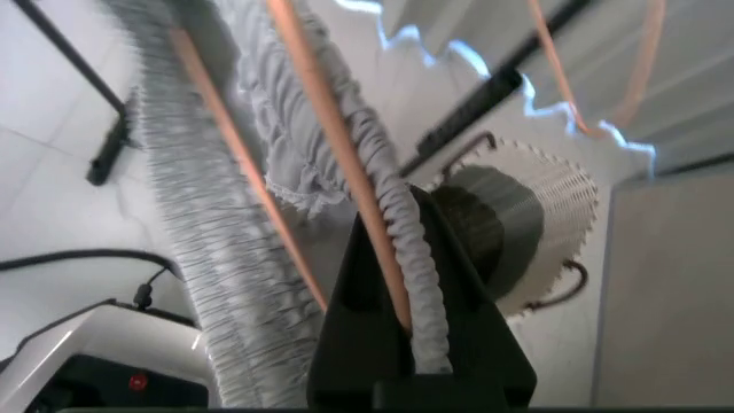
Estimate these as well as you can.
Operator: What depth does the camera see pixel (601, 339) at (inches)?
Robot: Close to 48.3 in.
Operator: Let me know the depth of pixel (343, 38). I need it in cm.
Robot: Its depth is about 125.3 cm.
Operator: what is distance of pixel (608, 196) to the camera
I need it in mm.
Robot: 1374 mm, roughly.
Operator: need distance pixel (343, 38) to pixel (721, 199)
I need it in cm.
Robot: roughly 123.8 cm
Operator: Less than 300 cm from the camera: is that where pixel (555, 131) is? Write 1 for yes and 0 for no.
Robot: 1
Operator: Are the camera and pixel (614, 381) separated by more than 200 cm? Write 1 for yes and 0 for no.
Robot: 0
